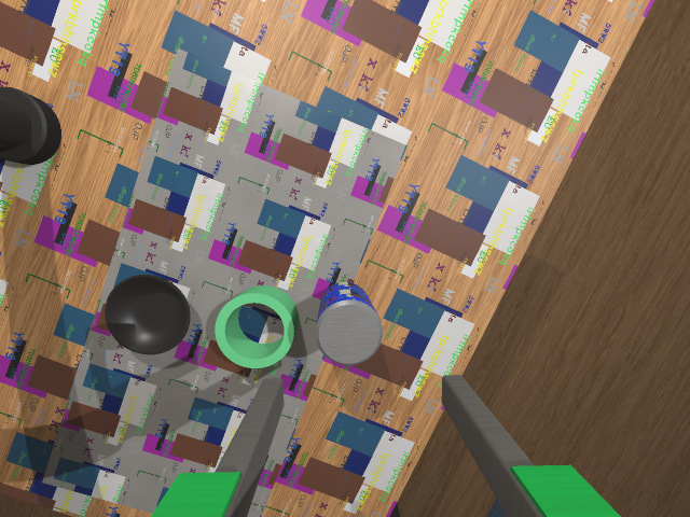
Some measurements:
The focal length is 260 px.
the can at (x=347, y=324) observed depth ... 28 cm
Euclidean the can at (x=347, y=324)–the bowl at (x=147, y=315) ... 30 cm
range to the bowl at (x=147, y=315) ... 37 cm
